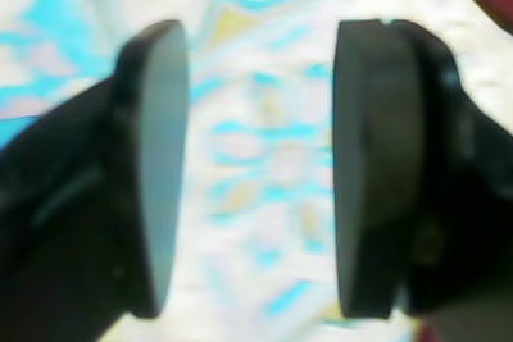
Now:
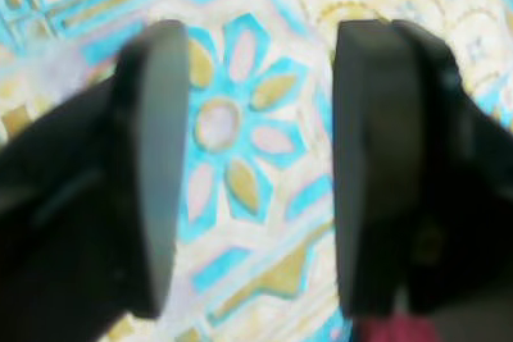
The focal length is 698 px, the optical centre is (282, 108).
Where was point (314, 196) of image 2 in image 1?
hidden
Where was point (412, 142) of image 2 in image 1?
on the gripper
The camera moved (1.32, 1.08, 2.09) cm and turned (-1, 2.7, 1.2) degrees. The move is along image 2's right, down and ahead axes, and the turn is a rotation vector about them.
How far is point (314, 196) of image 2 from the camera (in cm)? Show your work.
In image 1: hidden, so can't triangulate
Depth ≈ 24.3 cm
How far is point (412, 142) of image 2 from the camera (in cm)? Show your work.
In image 1: it moves with the camera, so can't triangulate
Depth ≈ 8.9 cm
